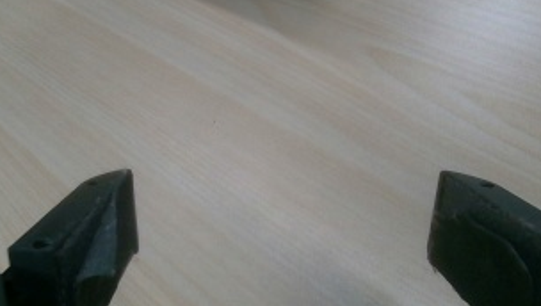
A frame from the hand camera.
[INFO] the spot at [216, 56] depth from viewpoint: 20.9cm
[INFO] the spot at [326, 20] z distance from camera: 21.7cm
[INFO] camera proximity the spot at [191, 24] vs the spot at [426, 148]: the spot at [426, 148]
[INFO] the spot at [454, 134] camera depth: 17.2cm
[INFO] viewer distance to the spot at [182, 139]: 18.0cm
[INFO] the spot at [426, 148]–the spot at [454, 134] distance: 1.5cm
